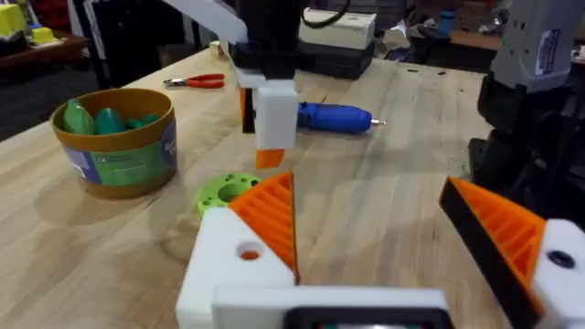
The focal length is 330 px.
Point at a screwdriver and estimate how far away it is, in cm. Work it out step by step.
Location: (334, 118)
Endpoints: (340, 131), (342, 105)
Apparent size = √((342 − 340)² + (131 − 105)²) = 26 px
Physical size ≈ 4.4 cm
Distance = focal length × physical size ÷ apparent size = 330 × 4.4 ÷ 26 = 55.8 cm
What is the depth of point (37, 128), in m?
0.570
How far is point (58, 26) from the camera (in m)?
3.242
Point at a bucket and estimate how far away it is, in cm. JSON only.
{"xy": [122, 161], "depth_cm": 38.6}
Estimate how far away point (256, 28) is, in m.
0.267
